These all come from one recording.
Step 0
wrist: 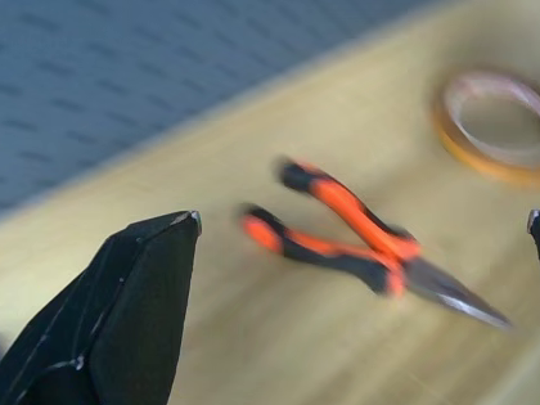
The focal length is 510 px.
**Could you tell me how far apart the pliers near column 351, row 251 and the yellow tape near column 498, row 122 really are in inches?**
Somewhere around 6.5 inches.

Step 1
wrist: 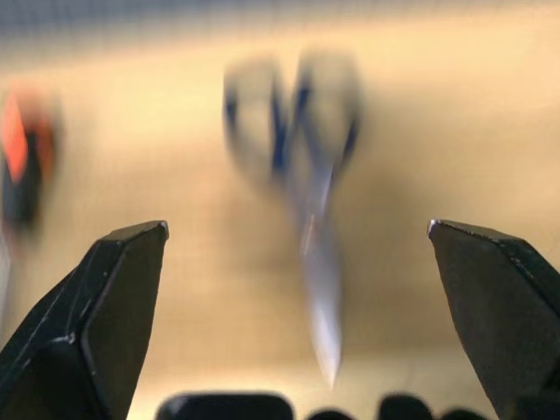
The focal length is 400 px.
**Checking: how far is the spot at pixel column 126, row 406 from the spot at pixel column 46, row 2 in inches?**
10.4 inches or so.

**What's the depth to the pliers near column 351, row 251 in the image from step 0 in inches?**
Depth: 10.9 inches.

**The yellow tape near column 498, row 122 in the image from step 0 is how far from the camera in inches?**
It's 13.8 inches away.

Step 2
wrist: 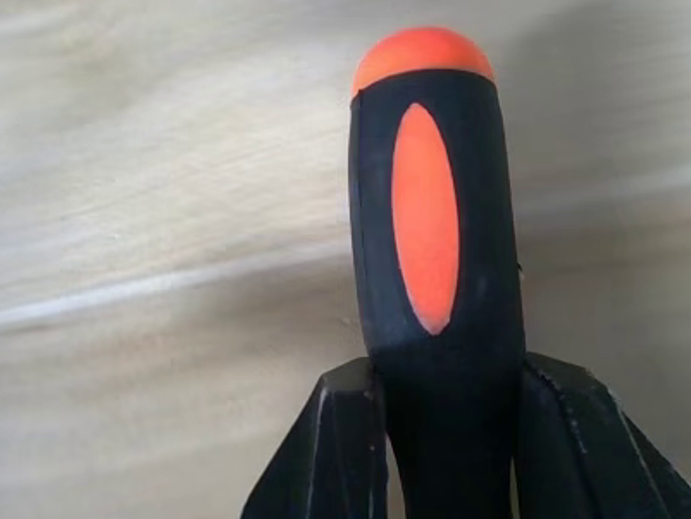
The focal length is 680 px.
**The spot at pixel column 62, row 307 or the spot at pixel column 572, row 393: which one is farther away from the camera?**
Probably the spot at pixel column 62, row 307.

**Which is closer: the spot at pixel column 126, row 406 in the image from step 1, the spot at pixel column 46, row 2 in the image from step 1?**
Should be the spot at pixel column 126, row 406 in the image from step 1.

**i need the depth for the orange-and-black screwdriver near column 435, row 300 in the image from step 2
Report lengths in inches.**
Close to 3.5 inches.

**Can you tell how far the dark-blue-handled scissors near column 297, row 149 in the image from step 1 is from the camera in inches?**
That's 9.6 inches.

